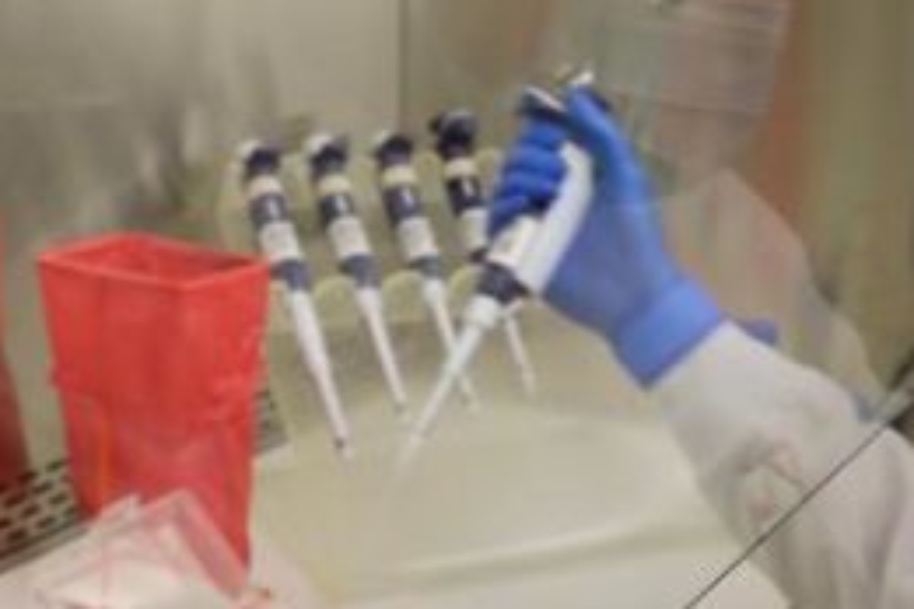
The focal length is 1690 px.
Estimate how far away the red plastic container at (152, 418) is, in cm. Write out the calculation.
Opposite edges: (238, 253), (240, 561)
True size ≈ 22.2 cm
Size in pixels = √((240 - 238)² + (561 - 253)²) = 308 px
Depth = focal length · true size / size in pixels = 1690 · 22.2 / 308 = 121.8 cm
